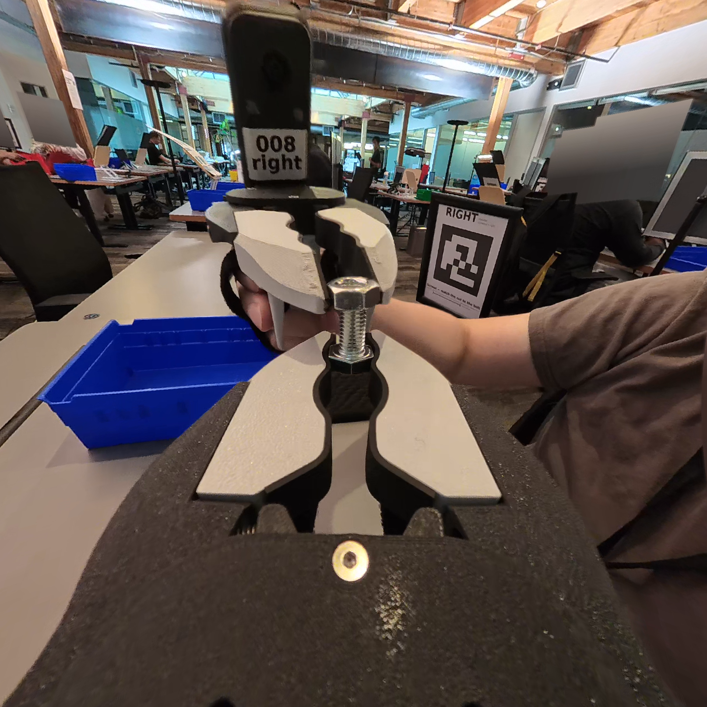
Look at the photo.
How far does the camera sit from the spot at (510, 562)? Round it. 0.05 m
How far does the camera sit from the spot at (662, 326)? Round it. 0.29 m
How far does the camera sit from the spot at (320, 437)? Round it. 0.08 m
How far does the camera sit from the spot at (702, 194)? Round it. 1.14 m
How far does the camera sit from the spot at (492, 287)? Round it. 0.72 m
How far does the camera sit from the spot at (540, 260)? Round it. 1.50 m
